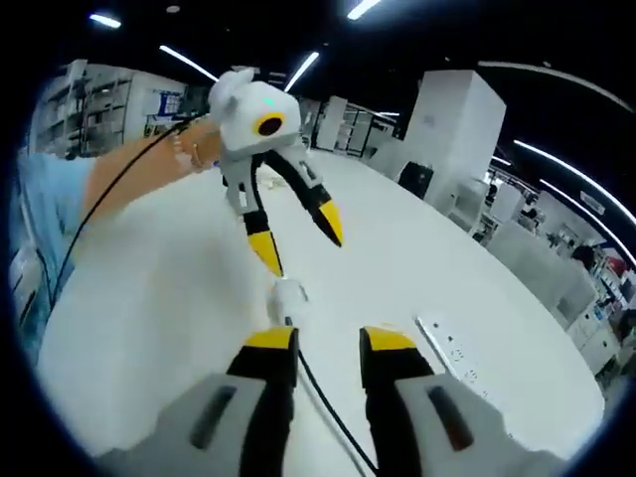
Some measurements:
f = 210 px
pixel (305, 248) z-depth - 38 centimetres
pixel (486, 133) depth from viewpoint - 217 centimetres
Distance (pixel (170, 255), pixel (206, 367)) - 20 centimetres
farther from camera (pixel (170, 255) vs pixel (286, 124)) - Pixel (170, 255)
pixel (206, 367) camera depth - 15 centimetres
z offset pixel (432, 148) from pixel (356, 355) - 232 centimetres
